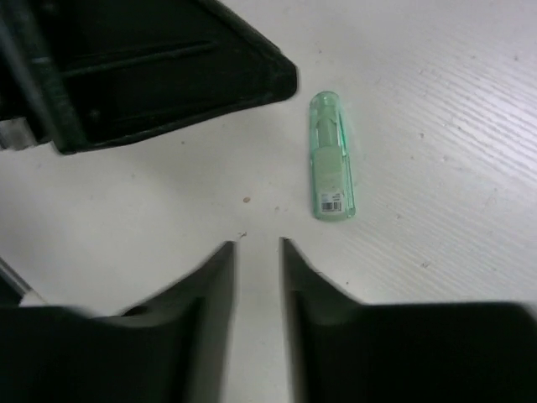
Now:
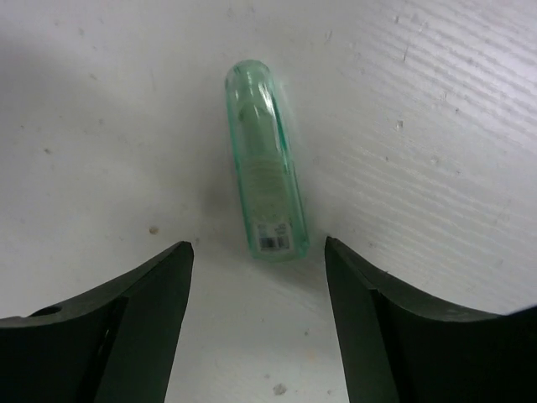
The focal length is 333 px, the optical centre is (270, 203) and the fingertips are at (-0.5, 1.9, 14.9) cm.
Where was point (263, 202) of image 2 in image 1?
[327, 178]
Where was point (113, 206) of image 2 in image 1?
[221, 182]
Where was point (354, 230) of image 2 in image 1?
[387, 205]
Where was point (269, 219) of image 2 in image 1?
[329, 189]
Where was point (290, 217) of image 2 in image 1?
[344, 190]
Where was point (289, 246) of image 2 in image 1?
[341, 209]
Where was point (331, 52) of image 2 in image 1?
[379, 89]
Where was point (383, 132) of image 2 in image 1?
[410, 140]
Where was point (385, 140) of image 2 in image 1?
[411, 145]
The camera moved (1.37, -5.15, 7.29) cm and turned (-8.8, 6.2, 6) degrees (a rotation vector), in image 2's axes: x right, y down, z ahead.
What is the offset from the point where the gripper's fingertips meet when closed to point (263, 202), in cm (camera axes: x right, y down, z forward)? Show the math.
Same point in image 1: (327, 178)
Lens distortion: small
With the camera's turn undone = (327, 178) rotated by (8.8, -6.2, -6) degrees = (286, 122)
Disparity in y = 122 - 202 = -80 px
Pixels from centre = 122 - 203 = -81 px
Depth = (focal length * move down - pixels from centre * move ahead) / disparity = (333 * (-5.15) - (-81) * 7.29) / (-80) = (-1714.95 - (-590.49)) / (-80) = -1124.46 / (-80) = 14.1 cm
Right of the camera = (x - centre x) * depth / focal length = (263 - 270) * 14.1 / 333 = -0.3 cm
Down from the camera = (y - centre y) * depth / focal length = (202 - 203) * 14.1 / 333 = 0.0 cm
Offset = (right, down, depth) - fingertips = (-0.3, 0.0, 14.1) - (-0.5, 1.9, 14.9) = (0.2, -1.9, -0.8) cm
Is that point where the fingertips would close? no
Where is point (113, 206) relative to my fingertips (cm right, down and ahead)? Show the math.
Same point in image 1: (221, 182)
Lens distortion: small
With the camera's turn undone = (221, 182) rotated by (8.8, -6.2, -6) degrees = (177, 136)
Disparity in y = 136 - 206 = -70 px
Pixels from centre = 136 - 203 = -67 px
Depth = (focal length * move down - pixels from centre * move ahead) / disparity = (333 * (-5.15) - (-67) * 7.29) / (-70) = (-1714.95 - (-488.43)) / (-70) = -1226.52 / (-70) = 17.5 cm
Right of the camera = (x - centre x) * depth / focal length = (113 - 270) * 17.5 / 333 = -8.3 cm
Down from the camera = (y - centre y) * depth / focal length = (206 - 203) * 17.5 / 333 = 0.2 cm
Offset = (right, down, depth) - fingertips = (-8.3, 0.2, 17.5) - (-0.5, 1.9, 14.9) = (-7.8, -1.7, 2.6) cm
Is that point where the fingertips would close? no
